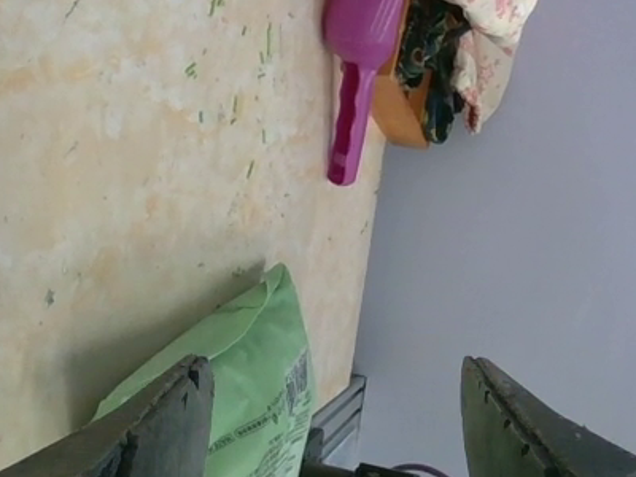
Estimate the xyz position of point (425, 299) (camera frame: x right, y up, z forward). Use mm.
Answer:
(145, -83, 923)

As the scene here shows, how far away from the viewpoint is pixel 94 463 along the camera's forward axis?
0.085m

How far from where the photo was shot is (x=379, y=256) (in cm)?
94.1

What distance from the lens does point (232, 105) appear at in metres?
0.439

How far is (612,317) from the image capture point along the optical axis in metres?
0.847

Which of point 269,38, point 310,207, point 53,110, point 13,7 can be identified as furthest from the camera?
point 310,207

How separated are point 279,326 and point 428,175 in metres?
0.549

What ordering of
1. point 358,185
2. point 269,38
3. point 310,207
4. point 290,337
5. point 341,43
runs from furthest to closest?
point 358,185 → point 310,207 → point 341,43 → point 269,38 → point 290,337

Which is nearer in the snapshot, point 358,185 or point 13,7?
point 13,7

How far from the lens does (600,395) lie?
33.51 inches

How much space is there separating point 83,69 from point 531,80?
27.69 inches

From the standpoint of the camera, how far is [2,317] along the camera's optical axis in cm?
27.1

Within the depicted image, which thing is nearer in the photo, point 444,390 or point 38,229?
point 38,229

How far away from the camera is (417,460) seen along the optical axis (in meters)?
0.929

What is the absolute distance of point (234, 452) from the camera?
1.122ft

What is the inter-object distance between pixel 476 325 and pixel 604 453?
835mm

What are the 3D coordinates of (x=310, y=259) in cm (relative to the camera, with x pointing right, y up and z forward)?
(-0.6, -2.1, 64.3)

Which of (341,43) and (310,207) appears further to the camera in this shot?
(310,207)

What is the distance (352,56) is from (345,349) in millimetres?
381

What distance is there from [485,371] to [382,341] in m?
0.823

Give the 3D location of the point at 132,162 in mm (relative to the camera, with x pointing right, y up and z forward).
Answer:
(-91, 37, 342)

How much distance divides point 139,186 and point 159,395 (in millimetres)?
250

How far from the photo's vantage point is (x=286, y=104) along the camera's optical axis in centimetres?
52.6
